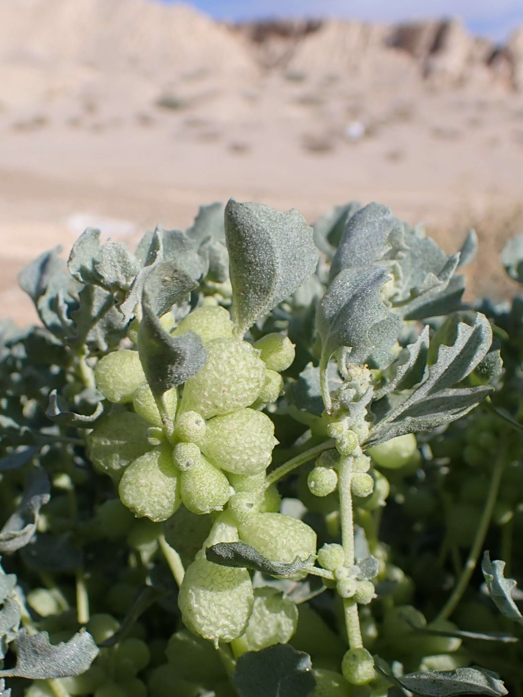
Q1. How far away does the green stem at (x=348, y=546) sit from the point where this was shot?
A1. 119 mm

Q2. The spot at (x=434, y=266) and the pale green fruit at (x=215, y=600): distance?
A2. 59 mm

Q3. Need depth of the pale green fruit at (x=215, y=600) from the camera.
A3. 118 mm

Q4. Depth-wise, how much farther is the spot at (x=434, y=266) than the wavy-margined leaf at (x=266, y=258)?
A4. 26 mm

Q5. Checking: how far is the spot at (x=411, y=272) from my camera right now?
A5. 150 mm

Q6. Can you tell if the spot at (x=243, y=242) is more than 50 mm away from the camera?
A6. Yes

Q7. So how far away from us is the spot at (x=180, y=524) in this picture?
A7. 131 mm

